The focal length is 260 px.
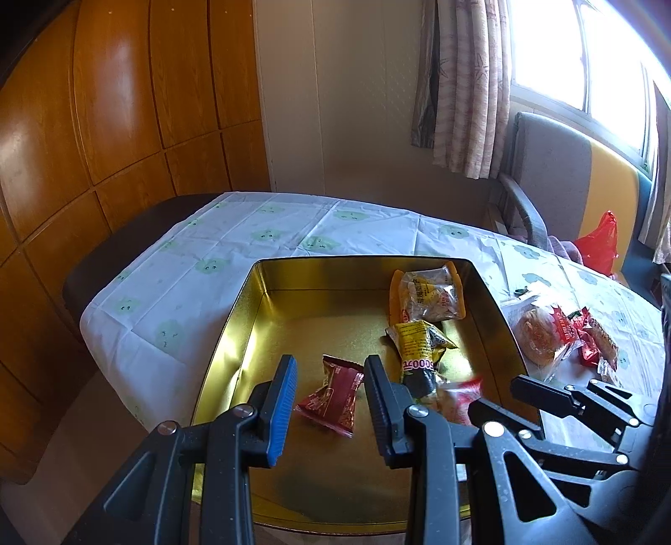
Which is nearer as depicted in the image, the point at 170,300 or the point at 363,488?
the point at 363,488

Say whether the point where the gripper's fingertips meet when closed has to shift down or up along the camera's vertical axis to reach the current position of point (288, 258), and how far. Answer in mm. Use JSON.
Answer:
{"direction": "up", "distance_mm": 76}

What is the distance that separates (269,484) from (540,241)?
31.09 inches

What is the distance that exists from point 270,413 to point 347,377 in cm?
13.8

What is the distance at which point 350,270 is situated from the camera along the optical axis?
319mm

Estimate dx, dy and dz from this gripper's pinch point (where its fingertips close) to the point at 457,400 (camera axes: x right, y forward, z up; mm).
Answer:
(104, 47, -53)

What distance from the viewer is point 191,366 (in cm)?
26.0

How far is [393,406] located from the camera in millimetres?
82

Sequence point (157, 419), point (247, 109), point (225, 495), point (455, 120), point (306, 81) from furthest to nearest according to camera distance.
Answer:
point (247, 109)
point (306, 81)
point (455, 120)
point (157, 419)
point (225, 495)

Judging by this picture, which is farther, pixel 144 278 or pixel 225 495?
pixel 144 278

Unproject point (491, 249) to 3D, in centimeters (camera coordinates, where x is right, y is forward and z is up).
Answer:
(29.7, 40.1, 7.8)

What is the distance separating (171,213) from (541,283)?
2.952 ft

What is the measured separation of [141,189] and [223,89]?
0.73 meters

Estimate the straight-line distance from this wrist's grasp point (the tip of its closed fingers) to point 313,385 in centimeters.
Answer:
12.5

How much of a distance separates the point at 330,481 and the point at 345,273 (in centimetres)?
23.6

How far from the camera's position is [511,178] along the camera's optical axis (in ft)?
2.79

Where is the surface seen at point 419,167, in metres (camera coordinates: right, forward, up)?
(0.485, 1.217, 0.673)

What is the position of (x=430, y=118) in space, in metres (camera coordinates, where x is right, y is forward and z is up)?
(0.487, 0.971, 0.840)

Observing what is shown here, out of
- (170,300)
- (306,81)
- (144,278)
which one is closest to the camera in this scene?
(170,300)

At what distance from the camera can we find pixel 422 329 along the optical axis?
9.43 inches

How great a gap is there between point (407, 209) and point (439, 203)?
19.6cm

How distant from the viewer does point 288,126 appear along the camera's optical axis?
4.506 ft

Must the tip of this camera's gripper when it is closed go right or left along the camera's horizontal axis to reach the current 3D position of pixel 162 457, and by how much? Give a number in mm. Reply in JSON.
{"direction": "left", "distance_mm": 48}

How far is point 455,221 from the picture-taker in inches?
51.47

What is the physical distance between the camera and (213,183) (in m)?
1.24

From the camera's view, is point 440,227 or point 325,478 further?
point 440,227

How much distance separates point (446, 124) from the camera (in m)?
0.84
